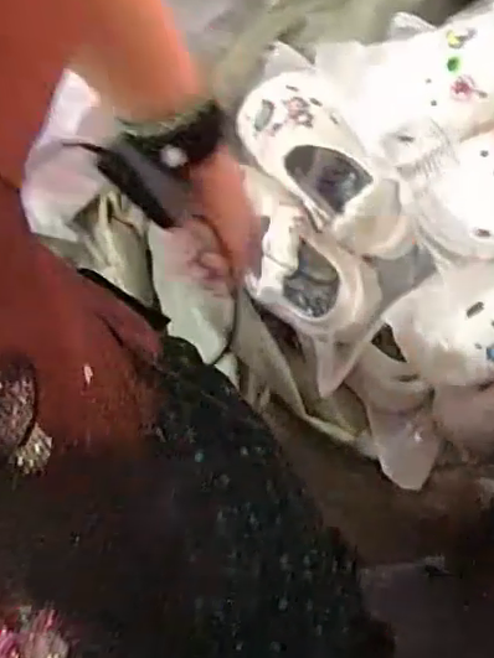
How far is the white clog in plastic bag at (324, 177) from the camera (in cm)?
78.1
